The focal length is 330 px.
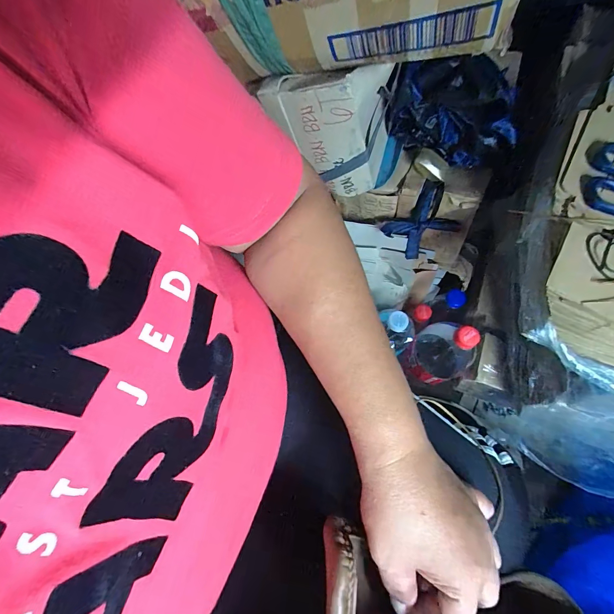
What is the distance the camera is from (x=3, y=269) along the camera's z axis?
0.11 m

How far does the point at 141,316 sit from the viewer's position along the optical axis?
0.13 metres

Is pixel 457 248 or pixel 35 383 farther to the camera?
pixel 457 248

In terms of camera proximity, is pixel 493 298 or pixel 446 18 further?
pixel 493 298

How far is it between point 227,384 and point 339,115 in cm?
32.9

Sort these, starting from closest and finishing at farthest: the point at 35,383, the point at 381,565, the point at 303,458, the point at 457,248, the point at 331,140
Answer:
the point at 35,383 < the point at 381,565 < the point at 303,458 < the point at 331,140 < the point at 457,248

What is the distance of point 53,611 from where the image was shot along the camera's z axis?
0.12 meters

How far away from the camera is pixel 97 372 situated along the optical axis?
122 millimetres

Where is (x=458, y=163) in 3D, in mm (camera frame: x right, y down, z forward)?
(215, -203, 470)

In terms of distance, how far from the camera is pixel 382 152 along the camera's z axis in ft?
1.64

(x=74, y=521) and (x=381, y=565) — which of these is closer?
(x=74, y=521)

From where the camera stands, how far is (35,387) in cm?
11.2

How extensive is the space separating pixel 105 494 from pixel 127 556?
0.135ft

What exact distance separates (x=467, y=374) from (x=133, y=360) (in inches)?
21.32

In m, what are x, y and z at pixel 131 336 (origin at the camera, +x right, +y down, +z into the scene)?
(-0.069, 0.012, 0.130)

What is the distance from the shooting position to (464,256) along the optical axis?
58.4 cm

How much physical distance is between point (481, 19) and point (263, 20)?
0.21 metres

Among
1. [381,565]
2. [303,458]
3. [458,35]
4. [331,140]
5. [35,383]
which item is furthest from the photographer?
[331,140]

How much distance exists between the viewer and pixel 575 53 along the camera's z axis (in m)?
0.46

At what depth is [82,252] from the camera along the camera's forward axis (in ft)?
0.39

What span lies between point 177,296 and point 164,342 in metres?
0.02

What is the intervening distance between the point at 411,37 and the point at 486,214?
30.9 cm

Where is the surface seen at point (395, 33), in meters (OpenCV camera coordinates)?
(0.086, -0.269, 0.326)
